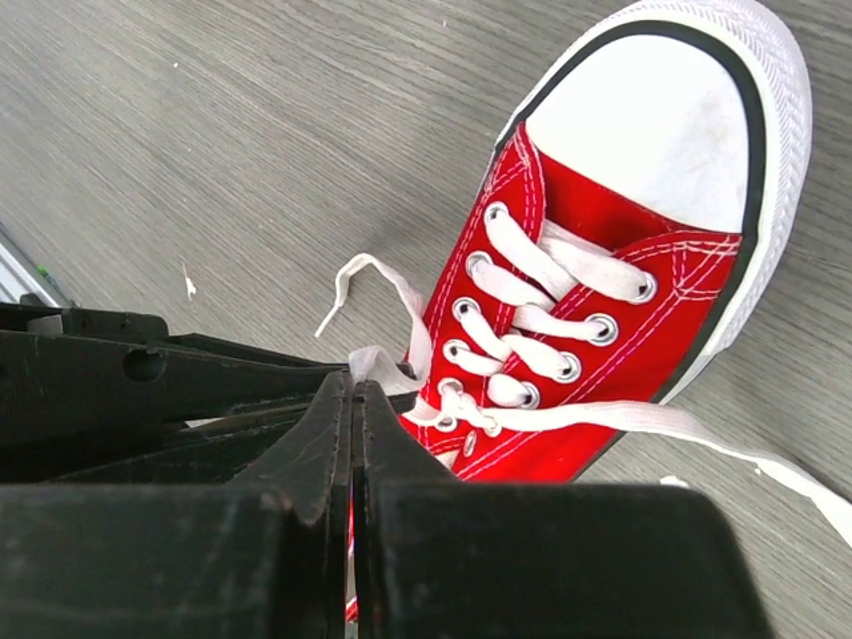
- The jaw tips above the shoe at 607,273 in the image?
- No.
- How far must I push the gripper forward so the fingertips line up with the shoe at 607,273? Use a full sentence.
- The forward offset of the shoe at 607,273 from the gripper's fingertips along the gripper's axis is 3.1cm.
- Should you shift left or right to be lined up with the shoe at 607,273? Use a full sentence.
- Relative to the gripper, the shoe at 607,273 is on the right.
